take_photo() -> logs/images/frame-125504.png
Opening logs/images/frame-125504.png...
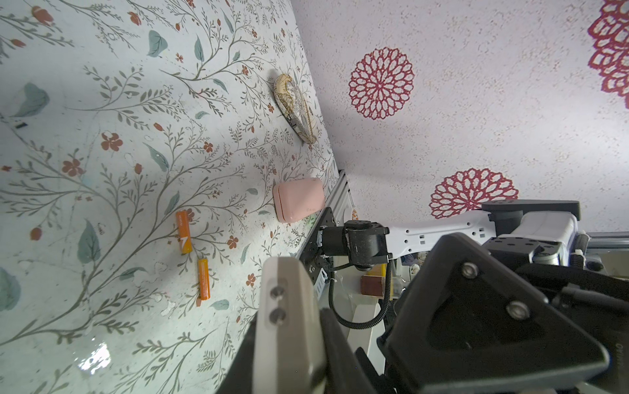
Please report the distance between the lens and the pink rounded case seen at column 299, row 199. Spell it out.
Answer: forty-one centimetres
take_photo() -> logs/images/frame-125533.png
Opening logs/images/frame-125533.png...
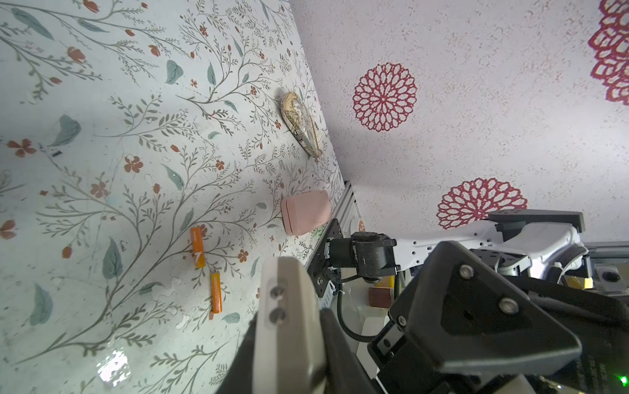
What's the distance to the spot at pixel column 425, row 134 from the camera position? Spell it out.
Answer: sixty-two centimetres
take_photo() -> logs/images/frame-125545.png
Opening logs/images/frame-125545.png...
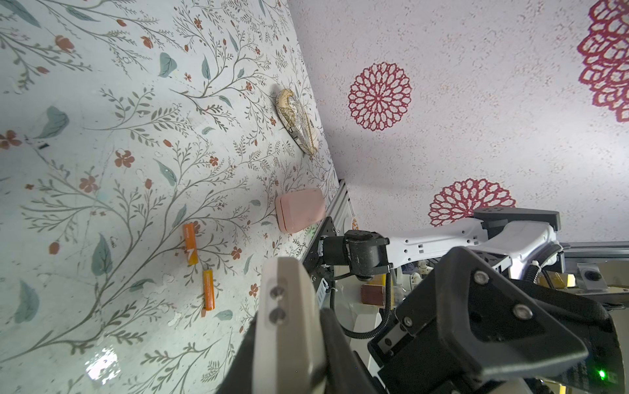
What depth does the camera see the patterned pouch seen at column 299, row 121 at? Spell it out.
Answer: forty-six centimetres
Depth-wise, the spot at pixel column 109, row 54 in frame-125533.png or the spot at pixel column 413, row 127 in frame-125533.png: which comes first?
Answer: the spot at pixel column 109, row 54 in frame-125533.png
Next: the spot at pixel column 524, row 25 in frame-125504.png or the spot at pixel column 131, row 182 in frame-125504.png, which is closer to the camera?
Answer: the spot at pixel column 131, row 182 in frame-125504.png
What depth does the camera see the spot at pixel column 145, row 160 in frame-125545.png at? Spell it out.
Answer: twenty-two centimetres
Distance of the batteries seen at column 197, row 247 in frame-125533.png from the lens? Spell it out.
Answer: twenty-five centimetres
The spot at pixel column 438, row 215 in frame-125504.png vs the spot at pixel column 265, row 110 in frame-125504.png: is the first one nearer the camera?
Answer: nope
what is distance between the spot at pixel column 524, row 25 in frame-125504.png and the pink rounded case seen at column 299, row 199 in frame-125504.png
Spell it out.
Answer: fifty-eight centimetres
